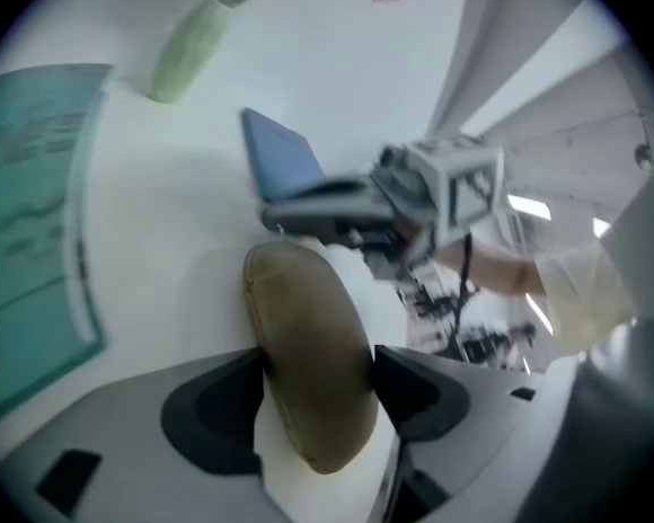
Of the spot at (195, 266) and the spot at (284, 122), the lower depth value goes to the spot at (195, 266).
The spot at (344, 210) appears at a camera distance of 11.6cm.
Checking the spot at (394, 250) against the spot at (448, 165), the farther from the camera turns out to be the spot at (394, 250).
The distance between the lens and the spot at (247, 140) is 18.4cm.
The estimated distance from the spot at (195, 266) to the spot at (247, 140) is 18.7cm.
